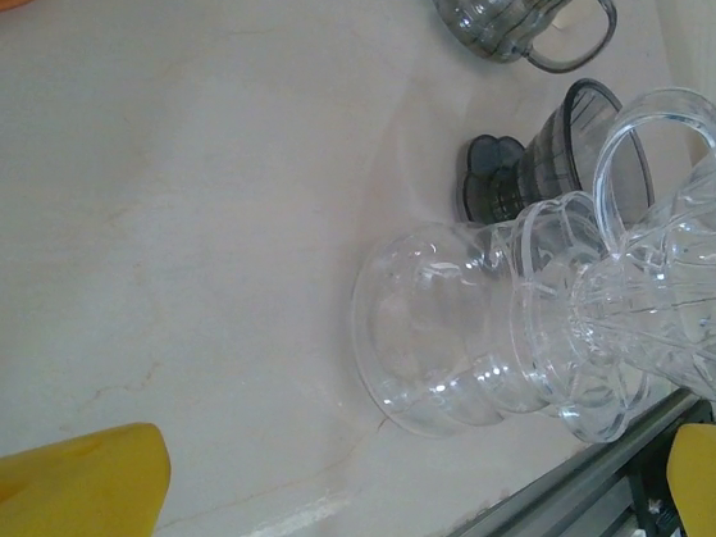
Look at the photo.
Q1. Is the handle at [542, 63] positioned less than 0.2 metres from the arm's fingertips? (yes/no)
A1. no

